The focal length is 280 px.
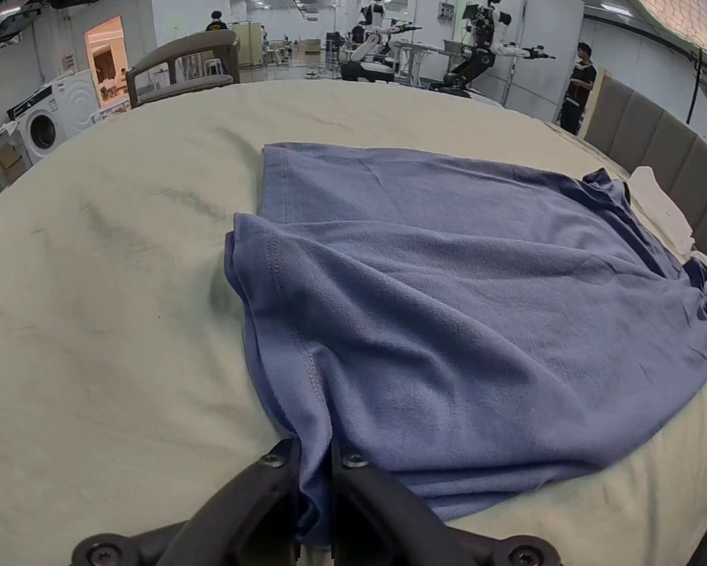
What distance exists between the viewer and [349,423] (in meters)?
0.101

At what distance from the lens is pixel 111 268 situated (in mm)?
148

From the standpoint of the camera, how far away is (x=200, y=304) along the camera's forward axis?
0.445 feet

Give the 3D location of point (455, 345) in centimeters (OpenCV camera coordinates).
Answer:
(4.7, 2.8, 12.3)

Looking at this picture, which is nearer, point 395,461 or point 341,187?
point 395,461

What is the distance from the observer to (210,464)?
3.35 inches

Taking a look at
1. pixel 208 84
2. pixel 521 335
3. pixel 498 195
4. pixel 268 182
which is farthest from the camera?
pixel 208 84

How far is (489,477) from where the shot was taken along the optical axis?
0.094m

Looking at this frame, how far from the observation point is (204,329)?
0.414 feet

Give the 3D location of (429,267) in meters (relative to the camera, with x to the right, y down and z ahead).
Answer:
(0.045, -0.010, 0.166)

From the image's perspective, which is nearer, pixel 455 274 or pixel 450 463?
pixel 450 463

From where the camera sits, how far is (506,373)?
119 millimetres

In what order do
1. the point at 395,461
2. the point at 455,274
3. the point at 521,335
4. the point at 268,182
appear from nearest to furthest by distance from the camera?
the point at 395,461
the point at 521,335
the point at 455,274
the point at 268,182

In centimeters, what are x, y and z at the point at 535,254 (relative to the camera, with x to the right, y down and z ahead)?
(13.1, -2.4, 18.0)

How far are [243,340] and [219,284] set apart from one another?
0.042m

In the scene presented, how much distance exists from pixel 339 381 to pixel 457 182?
0.754 ft

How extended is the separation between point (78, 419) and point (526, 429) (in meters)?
0.215

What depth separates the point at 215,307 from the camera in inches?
5.32

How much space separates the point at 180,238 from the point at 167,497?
160mm

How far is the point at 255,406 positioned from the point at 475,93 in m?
3.096

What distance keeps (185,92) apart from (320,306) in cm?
156.8

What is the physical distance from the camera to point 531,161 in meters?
0.392

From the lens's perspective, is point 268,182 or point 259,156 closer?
point 268,182
